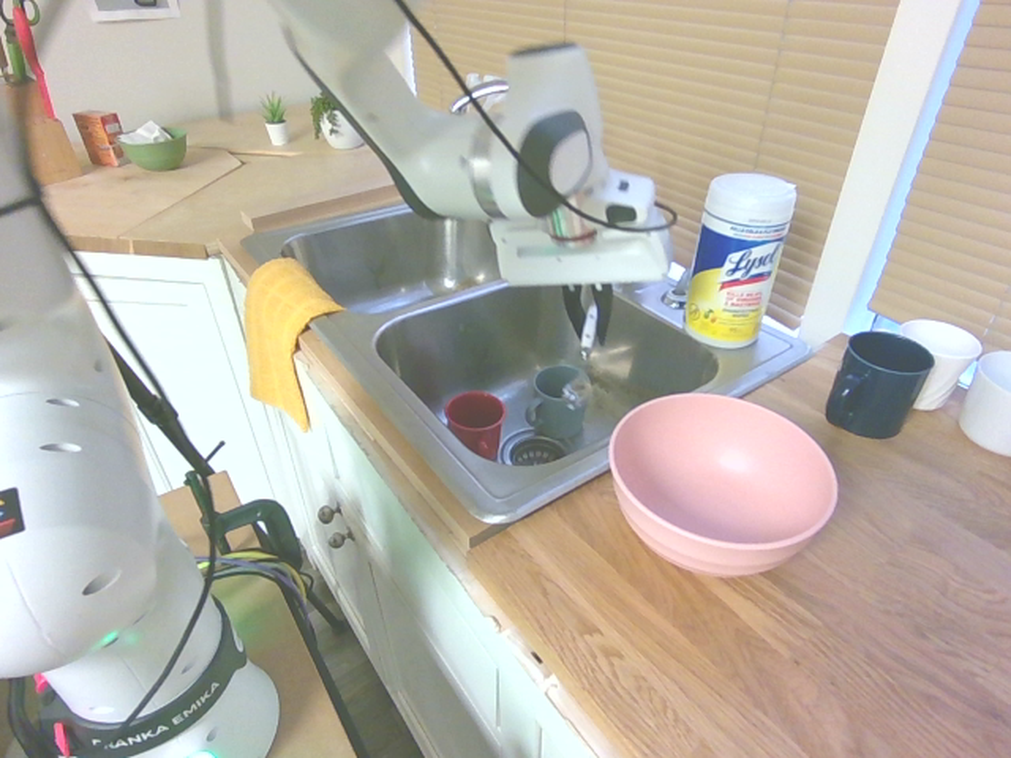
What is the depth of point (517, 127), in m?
0.500
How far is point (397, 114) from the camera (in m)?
0.534
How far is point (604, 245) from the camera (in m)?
0.666
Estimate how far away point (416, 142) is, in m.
0.551
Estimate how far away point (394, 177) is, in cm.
57.8
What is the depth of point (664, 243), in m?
0.641
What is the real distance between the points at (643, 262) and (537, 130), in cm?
21.4
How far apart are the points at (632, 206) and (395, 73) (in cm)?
24.8
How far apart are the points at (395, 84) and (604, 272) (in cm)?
29.0
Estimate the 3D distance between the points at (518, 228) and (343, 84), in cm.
25.7
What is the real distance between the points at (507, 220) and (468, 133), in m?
0.170
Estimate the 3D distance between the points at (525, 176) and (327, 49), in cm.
17.5
